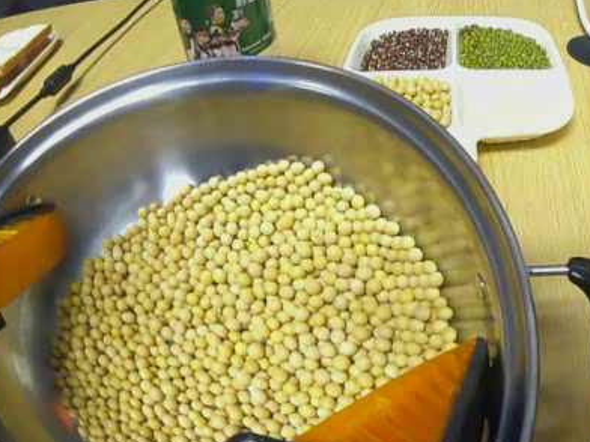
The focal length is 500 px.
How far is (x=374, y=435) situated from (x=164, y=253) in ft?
0.528

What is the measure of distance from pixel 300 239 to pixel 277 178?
43 millimetres

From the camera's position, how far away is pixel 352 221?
22.1 centimetres

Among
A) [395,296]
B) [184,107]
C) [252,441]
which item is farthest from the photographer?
[184,107]

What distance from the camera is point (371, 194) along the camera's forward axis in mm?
221

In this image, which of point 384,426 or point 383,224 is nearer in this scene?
point 384,426

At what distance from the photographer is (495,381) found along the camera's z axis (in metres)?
0.120

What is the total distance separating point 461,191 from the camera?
0.152m

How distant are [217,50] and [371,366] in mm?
199

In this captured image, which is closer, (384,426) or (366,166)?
(384,426)

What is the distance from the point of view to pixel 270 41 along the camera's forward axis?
282mm

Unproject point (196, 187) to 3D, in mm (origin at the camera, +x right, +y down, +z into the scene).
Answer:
(-56, -18, 263)

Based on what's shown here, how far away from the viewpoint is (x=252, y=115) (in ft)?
0.778

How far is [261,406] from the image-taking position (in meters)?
0.179

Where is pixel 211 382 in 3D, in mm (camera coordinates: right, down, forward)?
(-43, 73, 190)

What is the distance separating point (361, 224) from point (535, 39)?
22.8 centimetres

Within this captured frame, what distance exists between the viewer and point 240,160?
0.257 metres

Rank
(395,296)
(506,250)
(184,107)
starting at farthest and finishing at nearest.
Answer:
(184,107)
(395,296)
(506,250)

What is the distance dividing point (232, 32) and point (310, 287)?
16.0 cm

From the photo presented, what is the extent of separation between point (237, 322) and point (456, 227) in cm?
10.4

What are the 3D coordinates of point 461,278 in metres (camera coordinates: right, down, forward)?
(0.062, 0.026, 0.176)

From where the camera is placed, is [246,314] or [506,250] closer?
[506,250]

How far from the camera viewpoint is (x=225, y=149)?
10.02 inches
